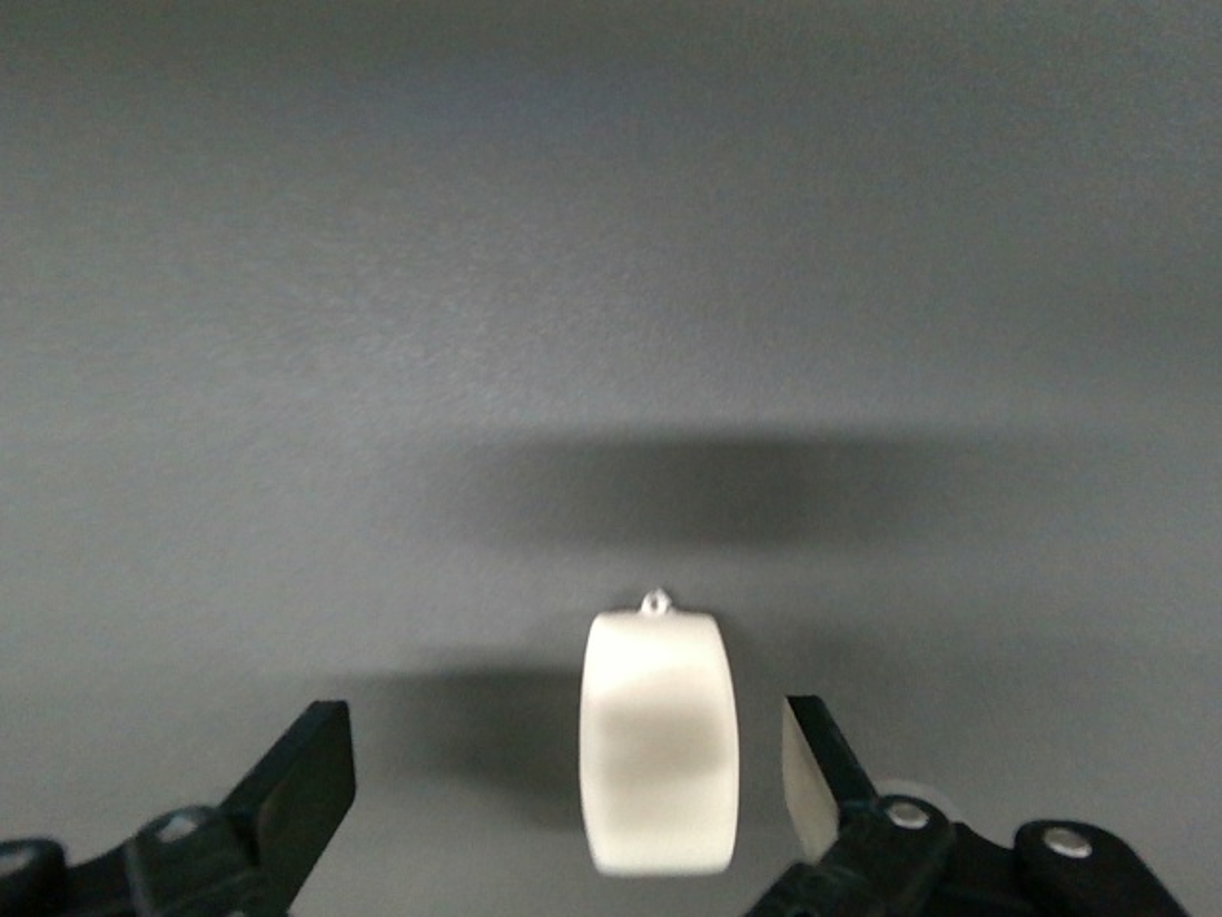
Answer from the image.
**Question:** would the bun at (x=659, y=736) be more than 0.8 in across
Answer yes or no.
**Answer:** yes

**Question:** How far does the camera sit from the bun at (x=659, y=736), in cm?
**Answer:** 17.0 cm

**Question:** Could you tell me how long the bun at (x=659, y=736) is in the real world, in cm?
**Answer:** 6.9 cm

